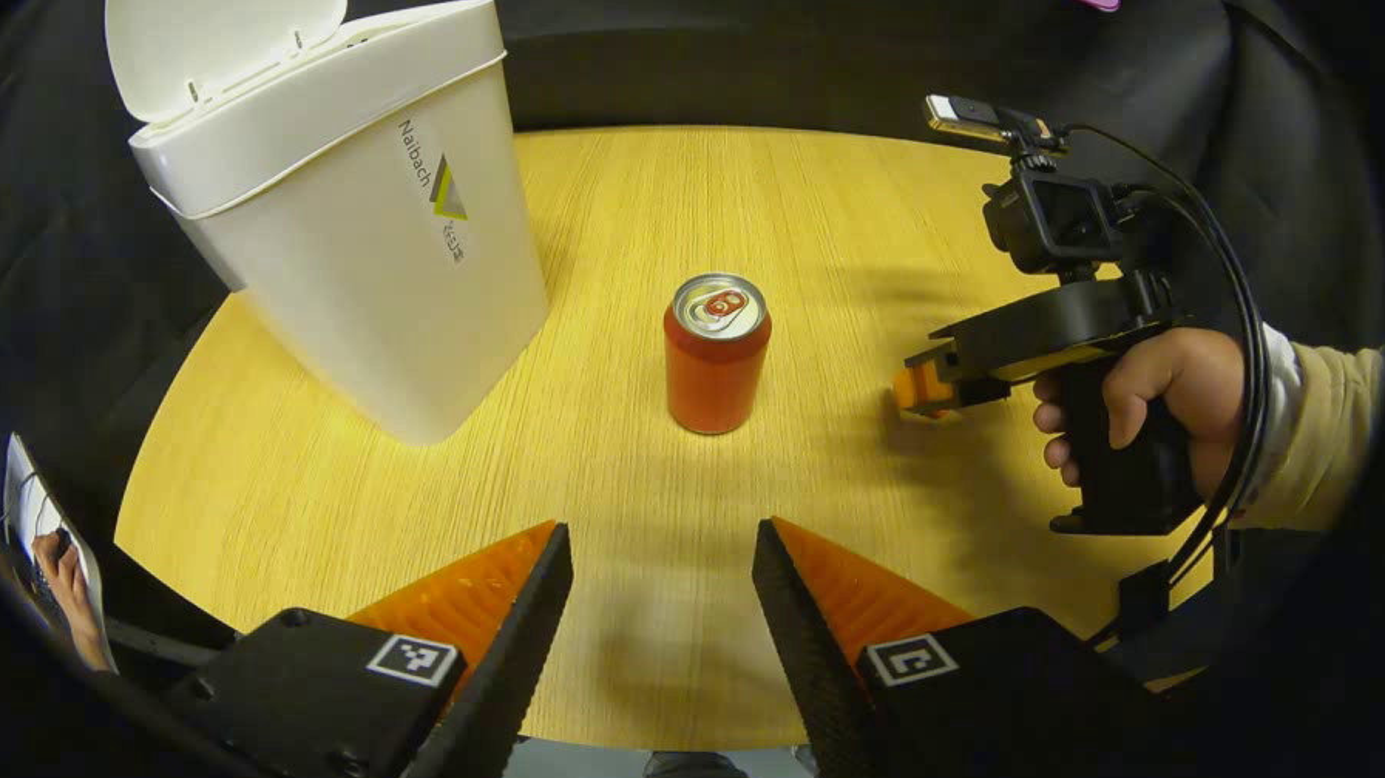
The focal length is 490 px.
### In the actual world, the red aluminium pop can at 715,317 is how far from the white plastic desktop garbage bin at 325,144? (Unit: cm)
21.6

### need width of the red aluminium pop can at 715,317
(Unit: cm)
5.5

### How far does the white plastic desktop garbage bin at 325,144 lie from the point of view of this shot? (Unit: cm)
15.4

